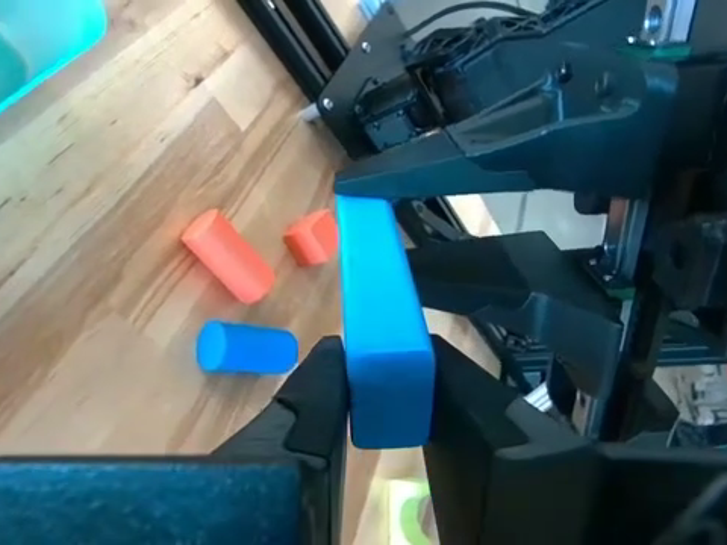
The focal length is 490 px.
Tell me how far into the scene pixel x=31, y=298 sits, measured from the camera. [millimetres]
234

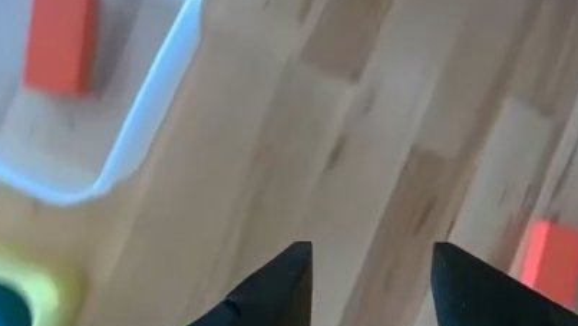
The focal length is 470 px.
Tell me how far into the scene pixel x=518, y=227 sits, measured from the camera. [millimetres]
274

